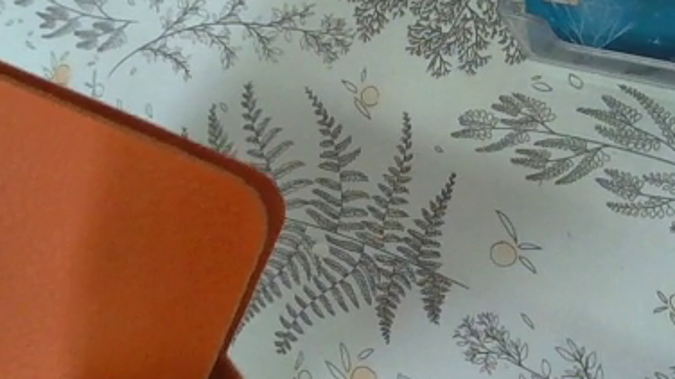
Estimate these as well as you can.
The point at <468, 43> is 0.0 cm above the table.
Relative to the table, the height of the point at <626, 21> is 2.1 cm.
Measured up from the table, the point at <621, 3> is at 2.6 cm.
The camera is 21.9 cm above the table.
